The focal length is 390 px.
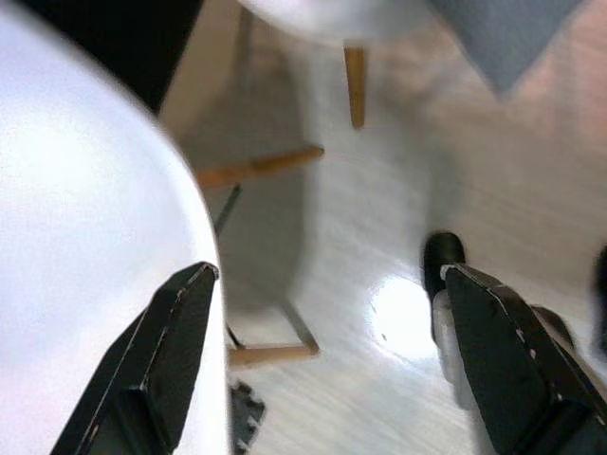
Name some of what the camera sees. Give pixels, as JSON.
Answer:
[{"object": "pillow", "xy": [503, 39]}]

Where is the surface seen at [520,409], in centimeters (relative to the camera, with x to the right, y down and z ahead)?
(4.2, 3.6, 7.4)

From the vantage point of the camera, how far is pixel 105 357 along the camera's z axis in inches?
2.87

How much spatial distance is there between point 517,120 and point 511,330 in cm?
58.6

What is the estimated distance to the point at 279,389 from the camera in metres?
0.71

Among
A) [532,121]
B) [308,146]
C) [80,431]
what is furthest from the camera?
[308,146]

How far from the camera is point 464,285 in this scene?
0.336 feet

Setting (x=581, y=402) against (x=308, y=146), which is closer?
(x=581, y=402)

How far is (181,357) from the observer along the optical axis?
0.274 feet

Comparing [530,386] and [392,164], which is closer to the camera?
[530,386]

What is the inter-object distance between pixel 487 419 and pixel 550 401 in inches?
0.94

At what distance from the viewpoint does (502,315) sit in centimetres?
8.2

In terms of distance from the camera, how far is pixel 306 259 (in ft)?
2.29

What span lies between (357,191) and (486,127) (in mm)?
222

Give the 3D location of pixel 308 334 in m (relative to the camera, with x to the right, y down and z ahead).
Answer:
(0.005, 0.195, 0.694)

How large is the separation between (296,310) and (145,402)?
0.65 metres

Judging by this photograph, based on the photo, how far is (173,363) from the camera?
0.08 meters

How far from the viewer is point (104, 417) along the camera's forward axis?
0.208ft
